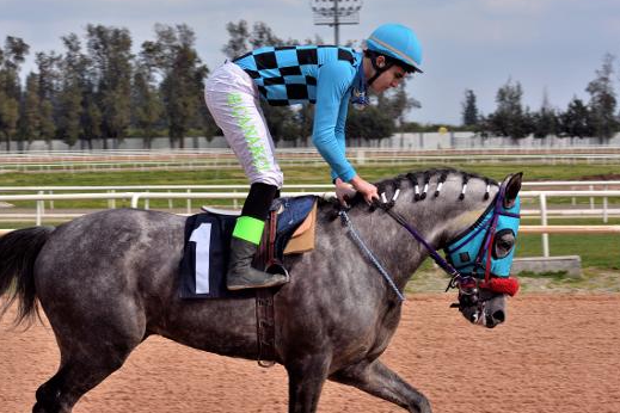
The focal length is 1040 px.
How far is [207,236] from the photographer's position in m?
4.23

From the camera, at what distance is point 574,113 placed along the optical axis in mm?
52831

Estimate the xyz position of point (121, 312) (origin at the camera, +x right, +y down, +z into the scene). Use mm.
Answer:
(-776, 435, 4232)

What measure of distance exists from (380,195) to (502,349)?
11.0ft

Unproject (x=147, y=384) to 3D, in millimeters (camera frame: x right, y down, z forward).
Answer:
(-988, 1087, 6266)

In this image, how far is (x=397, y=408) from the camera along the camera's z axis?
5786mm

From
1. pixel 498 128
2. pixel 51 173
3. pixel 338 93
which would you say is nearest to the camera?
pixel 338 93

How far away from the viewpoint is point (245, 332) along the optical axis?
164 inches

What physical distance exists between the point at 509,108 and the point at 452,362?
51232mm

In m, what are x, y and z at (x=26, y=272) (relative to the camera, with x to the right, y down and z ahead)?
(-1.23, 0.29, 4.47)

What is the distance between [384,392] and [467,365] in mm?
2553

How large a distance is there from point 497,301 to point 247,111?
127cm

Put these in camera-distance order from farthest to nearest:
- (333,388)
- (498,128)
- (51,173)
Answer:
(498,128)
(51,173)
(333,388)

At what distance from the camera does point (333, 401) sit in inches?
231

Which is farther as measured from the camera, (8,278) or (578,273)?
(578,273)

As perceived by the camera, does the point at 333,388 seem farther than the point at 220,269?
Yes

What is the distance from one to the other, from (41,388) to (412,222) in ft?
5.48

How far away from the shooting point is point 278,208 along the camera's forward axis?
4.21 m

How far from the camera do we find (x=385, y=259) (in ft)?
13.7

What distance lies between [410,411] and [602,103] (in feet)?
182

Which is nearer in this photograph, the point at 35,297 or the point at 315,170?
the point at 35,297

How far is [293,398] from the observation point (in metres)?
4.03

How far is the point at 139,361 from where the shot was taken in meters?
6.91
